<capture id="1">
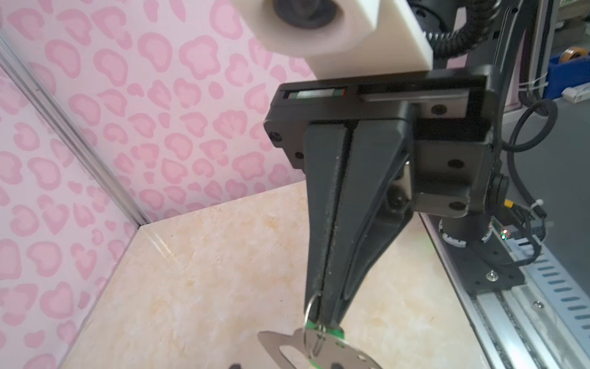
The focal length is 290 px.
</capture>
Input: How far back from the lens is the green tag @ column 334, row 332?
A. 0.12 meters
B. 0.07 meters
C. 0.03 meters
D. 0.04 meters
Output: A
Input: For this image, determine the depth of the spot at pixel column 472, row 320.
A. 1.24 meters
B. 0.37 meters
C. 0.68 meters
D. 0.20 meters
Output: B
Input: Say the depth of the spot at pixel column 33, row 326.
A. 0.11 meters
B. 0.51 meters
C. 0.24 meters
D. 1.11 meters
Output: B
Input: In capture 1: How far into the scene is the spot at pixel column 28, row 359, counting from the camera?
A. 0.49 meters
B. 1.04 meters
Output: A
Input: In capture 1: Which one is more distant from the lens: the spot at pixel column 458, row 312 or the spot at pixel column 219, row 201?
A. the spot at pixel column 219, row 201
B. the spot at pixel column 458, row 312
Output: A
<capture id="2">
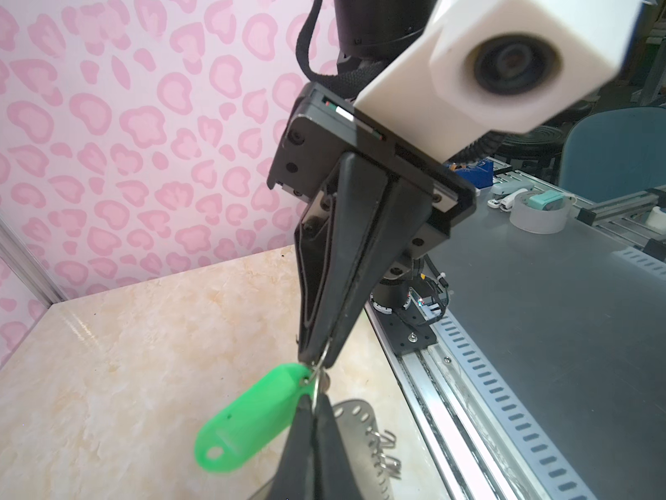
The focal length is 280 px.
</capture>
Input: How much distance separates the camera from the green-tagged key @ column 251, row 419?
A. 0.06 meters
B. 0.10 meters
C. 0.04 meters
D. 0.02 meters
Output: B
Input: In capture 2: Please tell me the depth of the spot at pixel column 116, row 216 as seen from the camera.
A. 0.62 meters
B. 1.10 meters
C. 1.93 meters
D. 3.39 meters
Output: A
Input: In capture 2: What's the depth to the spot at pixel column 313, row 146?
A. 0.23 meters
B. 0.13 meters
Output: B
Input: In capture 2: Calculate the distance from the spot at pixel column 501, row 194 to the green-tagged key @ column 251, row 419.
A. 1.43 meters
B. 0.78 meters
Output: B
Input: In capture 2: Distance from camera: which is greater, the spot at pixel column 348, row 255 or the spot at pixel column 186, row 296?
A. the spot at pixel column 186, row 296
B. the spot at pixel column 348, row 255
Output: A
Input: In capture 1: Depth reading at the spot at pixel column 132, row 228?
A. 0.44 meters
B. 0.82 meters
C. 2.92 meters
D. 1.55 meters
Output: B
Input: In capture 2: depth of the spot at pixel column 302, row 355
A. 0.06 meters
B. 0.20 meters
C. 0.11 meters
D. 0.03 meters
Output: C
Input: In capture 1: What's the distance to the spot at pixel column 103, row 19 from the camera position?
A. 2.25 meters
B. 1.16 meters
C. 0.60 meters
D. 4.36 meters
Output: C
